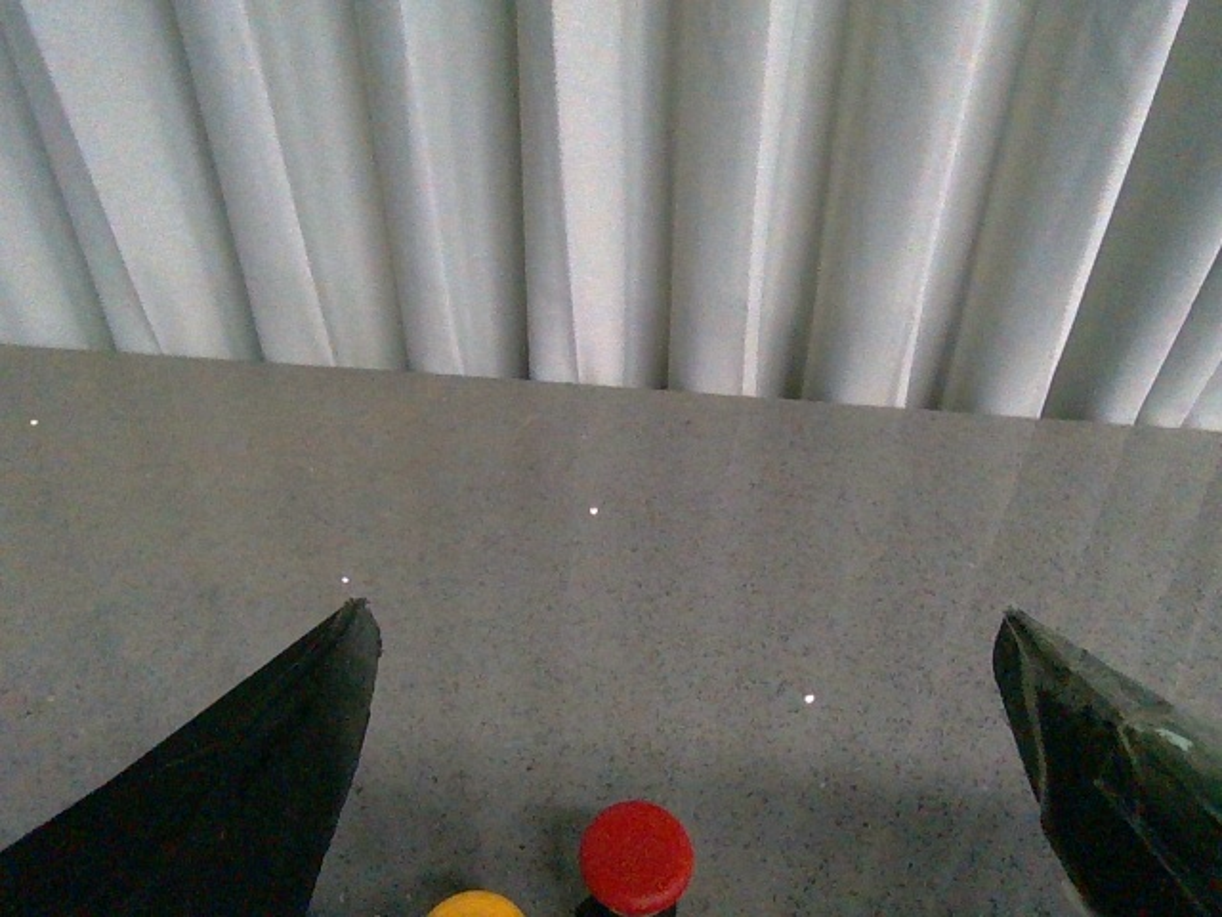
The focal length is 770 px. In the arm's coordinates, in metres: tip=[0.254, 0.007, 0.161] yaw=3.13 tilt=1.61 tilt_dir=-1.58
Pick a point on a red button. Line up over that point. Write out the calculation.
Red button: pixel (638, 856)
Going straight down, the gripper lands: below the picture
Offset right in the picture ≈ 0.005 m
Offset up in the picture ≈ 0.078 m
Picture right, in the arm's axes = (cos(yaw), sin(yaw)) = (cos(3.13), sin(3.13)) = (-1.000, 0.012)
Picture up, in the arm's axes = (-sin(yaw), cos(yaw)) = (-0.012, -1.000)
Move = offset right × picture right + offset up × picture up = 0.005 × (-1.000, 0.012) + 0.078 × (-0.012, -1.000) = (-0.006, -0.078) m
Target = tip + move = (0.254, 0.007) + (-0.006, -0.078) = (0.248, -0.071) m
Length of the move = √((-0.006)² + (-0.078)²) = 0.078 m
Lined up before the move (within 0.02 m)? 0.078 ≥ 0.02, so no
